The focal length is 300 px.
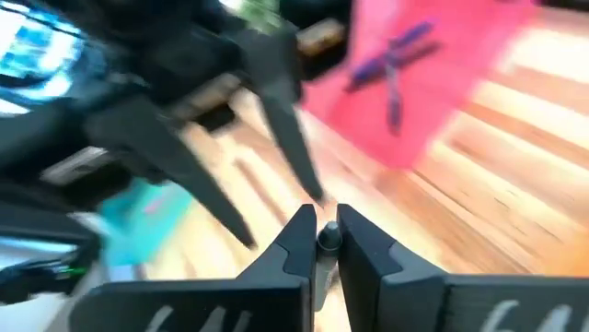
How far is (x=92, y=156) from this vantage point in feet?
0.476

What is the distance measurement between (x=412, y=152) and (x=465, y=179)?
0.067 metres

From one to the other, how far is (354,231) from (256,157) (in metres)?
0.454

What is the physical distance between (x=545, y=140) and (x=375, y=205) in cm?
18.3

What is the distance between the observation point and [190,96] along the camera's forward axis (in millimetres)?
153

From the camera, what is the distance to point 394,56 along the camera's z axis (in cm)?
42.3

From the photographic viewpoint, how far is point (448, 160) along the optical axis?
339mm

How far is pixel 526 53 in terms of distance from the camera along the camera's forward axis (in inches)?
12.80

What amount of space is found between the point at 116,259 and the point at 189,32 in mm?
617

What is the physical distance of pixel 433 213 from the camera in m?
0.331

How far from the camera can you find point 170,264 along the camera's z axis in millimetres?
576

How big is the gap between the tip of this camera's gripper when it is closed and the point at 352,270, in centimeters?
2.6

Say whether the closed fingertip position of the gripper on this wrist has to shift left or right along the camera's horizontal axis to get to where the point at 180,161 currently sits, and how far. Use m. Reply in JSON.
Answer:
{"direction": "left", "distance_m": 0.064}

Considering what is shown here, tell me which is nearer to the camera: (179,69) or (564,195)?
(179,69)

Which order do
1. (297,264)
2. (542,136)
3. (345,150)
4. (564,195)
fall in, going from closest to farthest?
1. (297,264)
2. (564,195)
3. (542,136)
4. (345,150)

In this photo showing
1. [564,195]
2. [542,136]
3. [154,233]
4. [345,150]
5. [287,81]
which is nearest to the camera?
[287,81]

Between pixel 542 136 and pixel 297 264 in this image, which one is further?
pixel 542 136

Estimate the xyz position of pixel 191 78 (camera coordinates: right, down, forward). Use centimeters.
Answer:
(-5.3, -4.3, 14.8)

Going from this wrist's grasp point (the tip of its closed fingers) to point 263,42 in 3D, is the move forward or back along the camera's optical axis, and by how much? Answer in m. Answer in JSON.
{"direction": "forward", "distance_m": 0.024}

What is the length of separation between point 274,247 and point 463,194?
0.307 metres

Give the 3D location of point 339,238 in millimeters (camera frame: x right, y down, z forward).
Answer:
(13, 23, 95)

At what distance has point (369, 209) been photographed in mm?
376

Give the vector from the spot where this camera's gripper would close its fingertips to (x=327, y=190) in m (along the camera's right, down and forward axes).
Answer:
(0.028, 0.014, 0.311)

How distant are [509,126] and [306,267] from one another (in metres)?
0.338

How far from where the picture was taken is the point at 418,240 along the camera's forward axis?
0.332 metres

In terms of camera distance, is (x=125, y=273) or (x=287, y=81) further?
(x=125, y=273)

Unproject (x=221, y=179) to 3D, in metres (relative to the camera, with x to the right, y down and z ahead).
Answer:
(-0.147, 0.023, 0.566)
